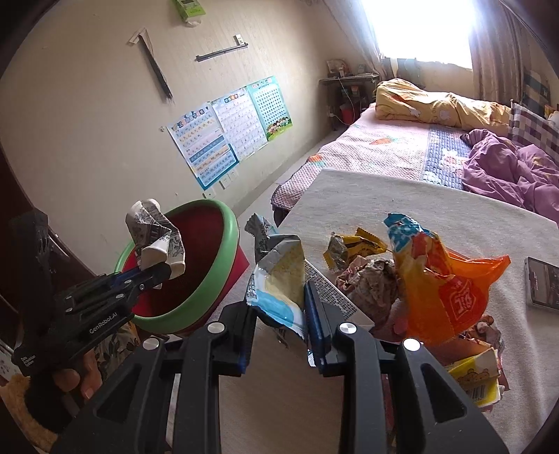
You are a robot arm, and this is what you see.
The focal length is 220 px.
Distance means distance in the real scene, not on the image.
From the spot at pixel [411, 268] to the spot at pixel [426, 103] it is sixty-four inches.
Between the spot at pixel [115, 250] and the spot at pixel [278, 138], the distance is sixty-seven inches.
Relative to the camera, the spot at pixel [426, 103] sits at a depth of forty-one inches.
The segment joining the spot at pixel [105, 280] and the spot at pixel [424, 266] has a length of eleven inches.
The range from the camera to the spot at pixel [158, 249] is six inches.
